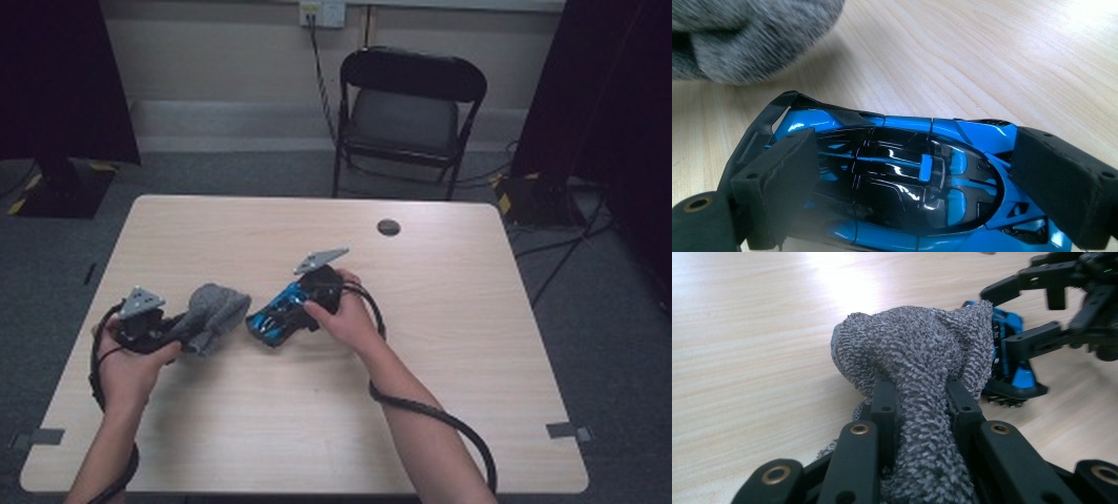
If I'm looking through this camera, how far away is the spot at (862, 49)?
18.8 cm
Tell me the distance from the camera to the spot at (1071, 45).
16.2 cm
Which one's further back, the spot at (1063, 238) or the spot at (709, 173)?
the spot at (709, 173)
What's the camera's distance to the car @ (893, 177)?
9.2 cm
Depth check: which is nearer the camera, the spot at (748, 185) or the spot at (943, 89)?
the spot at (748, 185)
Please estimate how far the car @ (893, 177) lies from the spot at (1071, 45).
16.5 cm
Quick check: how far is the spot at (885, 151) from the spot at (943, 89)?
7.6 cm
